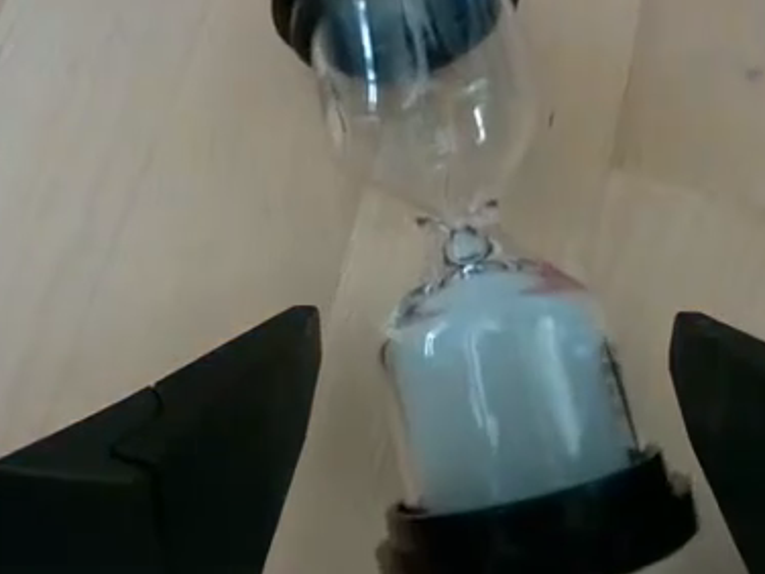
Is the hourglass seen at column 456, row 237 inside 0.028 meters of the manipulator's finger tips? (Y/N) Y.
